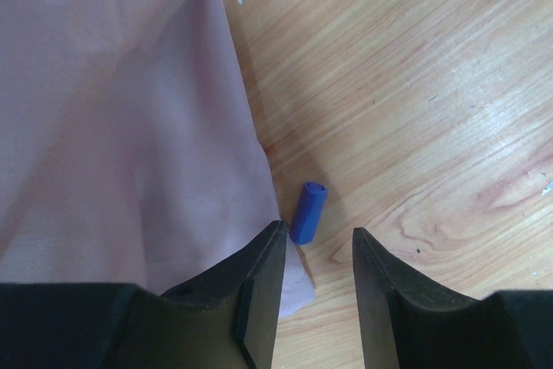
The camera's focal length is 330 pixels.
Camera distance of the pink cloth at (x=130, y=190)?

about 0.146 metres

What's the 3D distance the pink cloth at (x=130, y=190) to the blue cap at (x=314, y=191)?

about 0.082 metres

Work out how far the blue cap at (x=314, y=191) is from the camera's viewpoint.

about 0.159 metres

how long the blue cap at (x=314, y=191) in real life

about 0.034 metres

To pick up the blue cap at (x=314, y=191), how wide is it across?

about 0.013 metres

